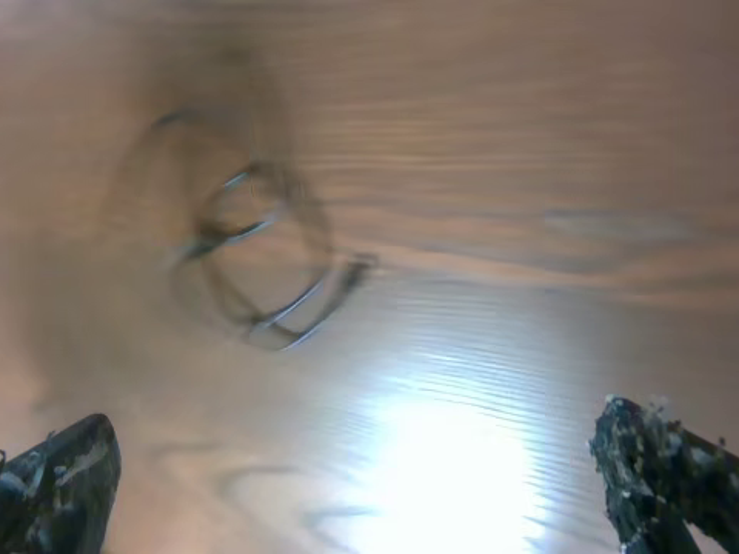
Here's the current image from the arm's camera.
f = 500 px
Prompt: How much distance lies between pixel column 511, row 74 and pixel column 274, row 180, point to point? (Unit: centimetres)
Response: 19.9 cm

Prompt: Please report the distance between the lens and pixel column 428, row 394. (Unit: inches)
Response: 14.9 in

